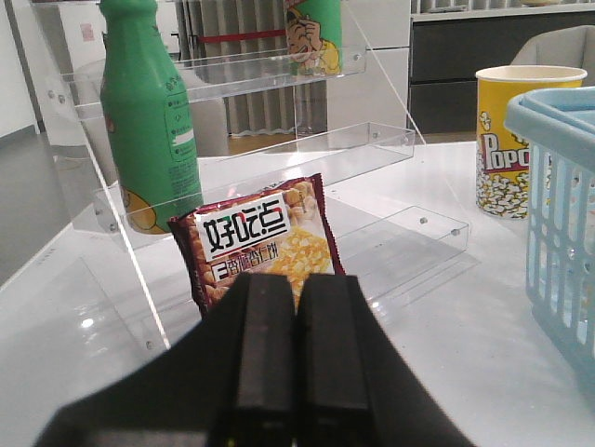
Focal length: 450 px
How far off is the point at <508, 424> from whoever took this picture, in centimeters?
Roughly 30.7 centimeters.
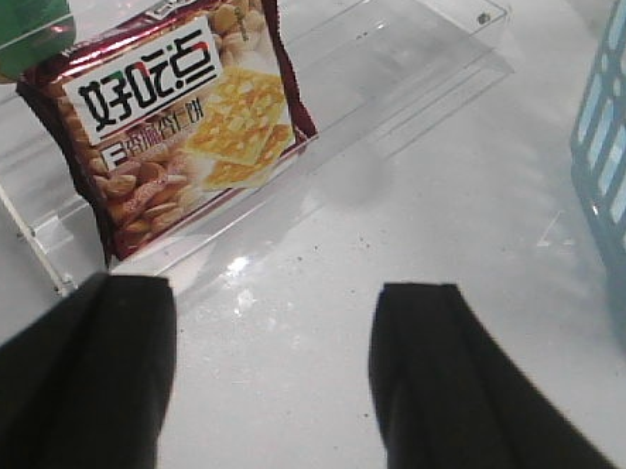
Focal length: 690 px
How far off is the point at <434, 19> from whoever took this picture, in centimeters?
Roughly 52.4 centimeters.
